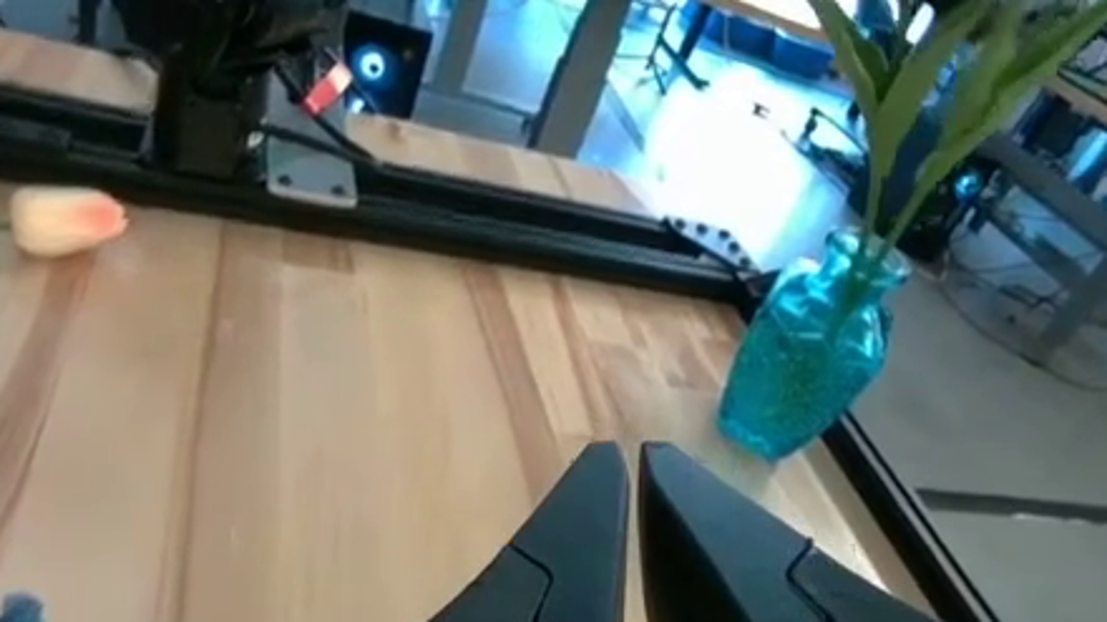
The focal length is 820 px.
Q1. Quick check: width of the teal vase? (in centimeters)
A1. 6.7

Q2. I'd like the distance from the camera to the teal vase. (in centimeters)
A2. 42.0

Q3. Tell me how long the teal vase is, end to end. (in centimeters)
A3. 12.2

